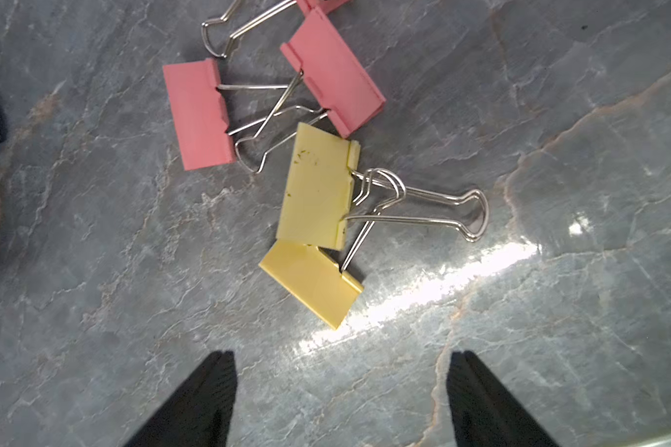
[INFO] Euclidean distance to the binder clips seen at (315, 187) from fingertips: 7.7 centimetres
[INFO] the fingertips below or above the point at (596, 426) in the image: above
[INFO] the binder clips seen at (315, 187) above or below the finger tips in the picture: above
